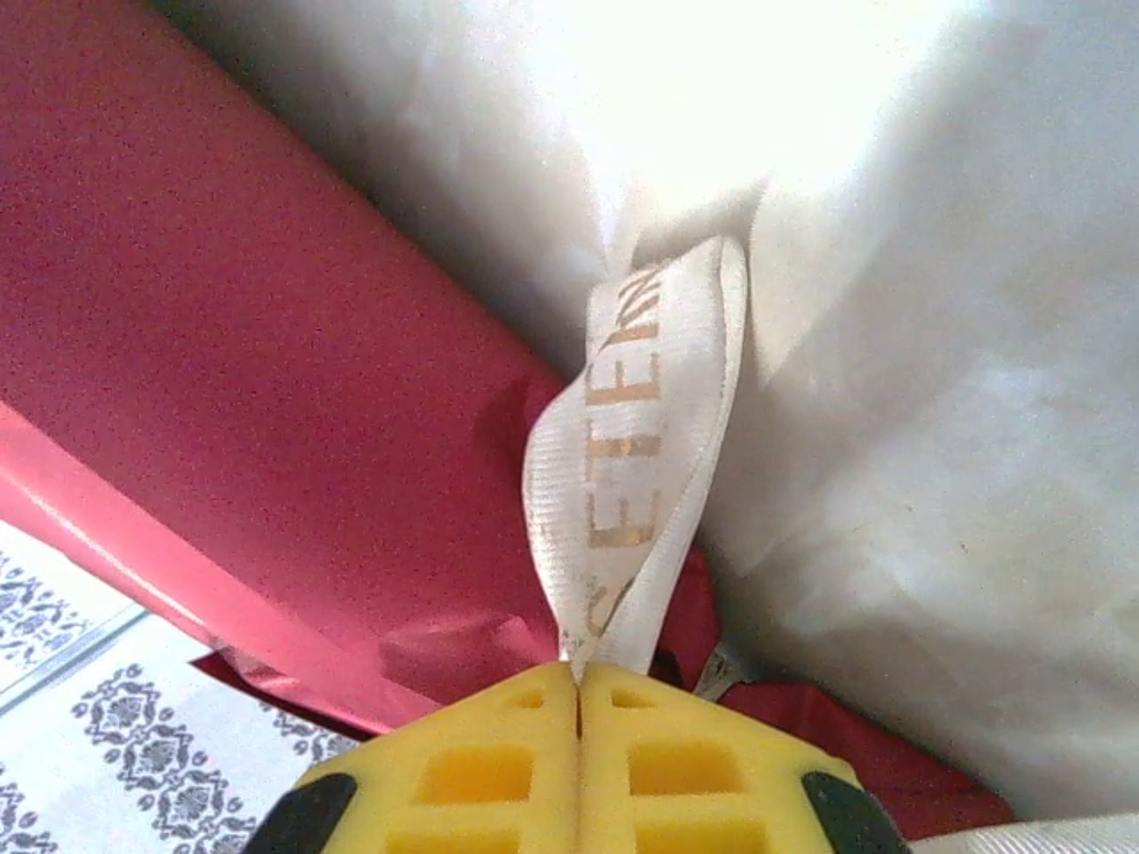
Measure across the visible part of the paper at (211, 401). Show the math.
Physical size ≈ 7.3 cm
Endpoints: (90, 535), (378, 218)
Size in pixels = sqrt((378 - 90)^2 + (535 - 218)^2) = 428 px
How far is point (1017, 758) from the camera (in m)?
0.13
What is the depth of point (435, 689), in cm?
11.7
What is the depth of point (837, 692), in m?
0.16
